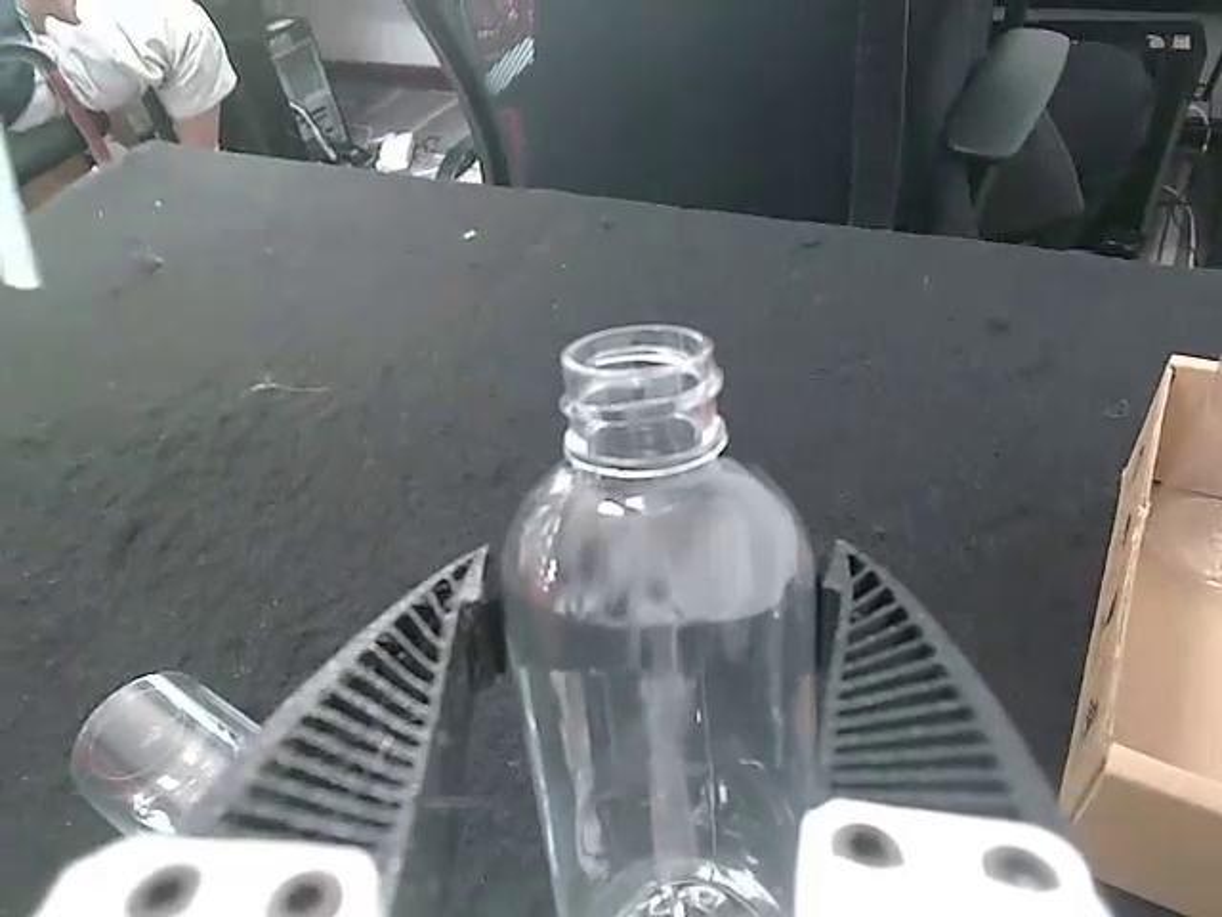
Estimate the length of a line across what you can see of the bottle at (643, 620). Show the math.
True span ~ 4.4 cm
Endpoints: (506, 620), (814, 620)
Span in the image = 814 - 506 = 308 px
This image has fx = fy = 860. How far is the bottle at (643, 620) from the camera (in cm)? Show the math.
Depth = focal length * true span / span in the image = 860 * 4.4 / 308 = 12.3 cm
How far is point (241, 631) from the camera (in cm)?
34.0
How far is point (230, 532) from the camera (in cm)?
37.8
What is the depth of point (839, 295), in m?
0.441
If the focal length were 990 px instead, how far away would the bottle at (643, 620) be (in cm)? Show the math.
Depth = focal length * true span / span in the image = 990 * 4.4 / 308 = 14.1 cm
